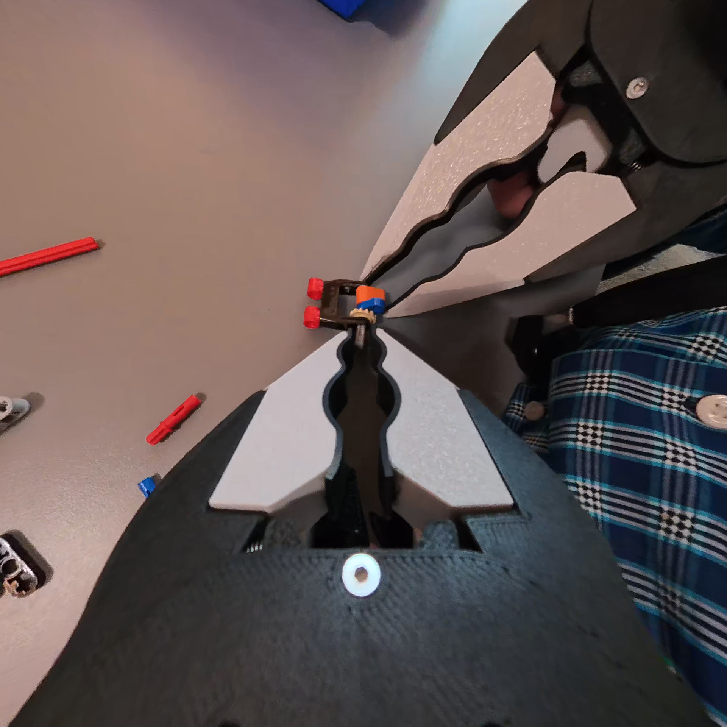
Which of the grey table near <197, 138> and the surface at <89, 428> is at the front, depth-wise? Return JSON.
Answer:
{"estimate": "surface at <89, 428>"}
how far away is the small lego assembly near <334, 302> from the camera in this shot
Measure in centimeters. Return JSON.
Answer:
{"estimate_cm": 14.6}
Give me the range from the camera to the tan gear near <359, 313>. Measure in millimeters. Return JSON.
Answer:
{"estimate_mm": 142}
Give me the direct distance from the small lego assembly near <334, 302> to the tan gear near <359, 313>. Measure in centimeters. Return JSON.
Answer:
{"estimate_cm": 1.4}
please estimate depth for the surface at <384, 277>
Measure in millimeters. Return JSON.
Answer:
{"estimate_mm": 168}
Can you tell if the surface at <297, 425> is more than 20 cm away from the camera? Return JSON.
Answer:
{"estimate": false}
